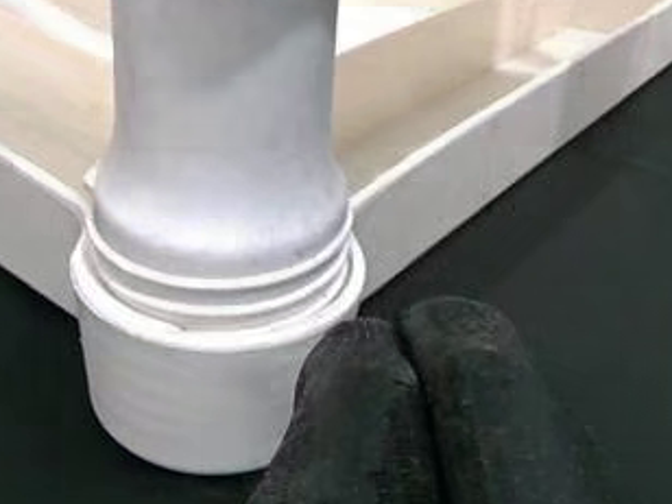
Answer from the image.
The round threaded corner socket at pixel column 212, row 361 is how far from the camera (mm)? 145 millimetres from the camera.
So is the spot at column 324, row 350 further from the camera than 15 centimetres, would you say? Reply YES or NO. NO
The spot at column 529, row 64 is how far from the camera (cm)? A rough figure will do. Roughly 37 centimetres.
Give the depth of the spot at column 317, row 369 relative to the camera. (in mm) About 81 millimetres.
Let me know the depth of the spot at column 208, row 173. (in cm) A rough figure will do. The depth is 14 centimetres.
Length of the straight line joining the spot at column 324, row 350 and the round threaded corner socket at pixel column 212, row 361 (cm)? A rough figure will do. Just about 6 centimetres.
